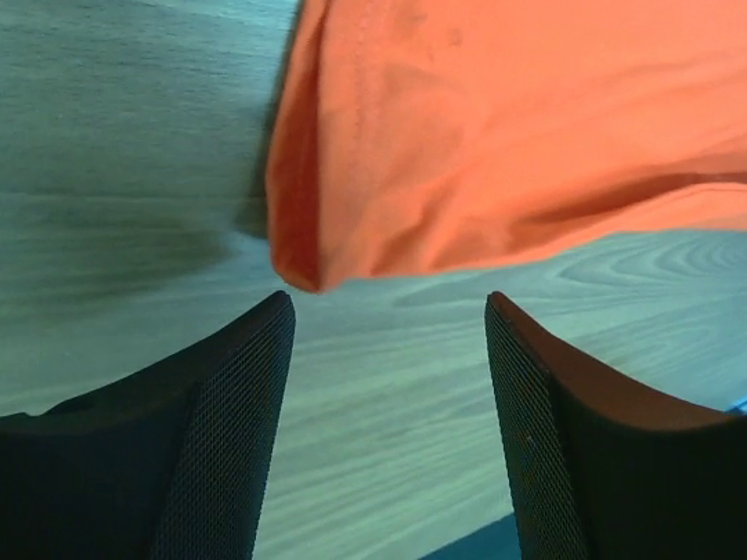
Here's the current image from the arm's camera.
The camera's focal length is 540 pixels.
Q: To grab the fabric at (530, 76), do I steer left or right? Answer in a sentence.
A: Relative to the end effector, the fabric falls on the right.
Q: From the tips of the fingers, how far forward along the approach axis is the fabric in mm? Roughly is fine. Answer in a sentence.
A: Along where the gripper points, the separation between its tips and the fabric is 88 millimeters.
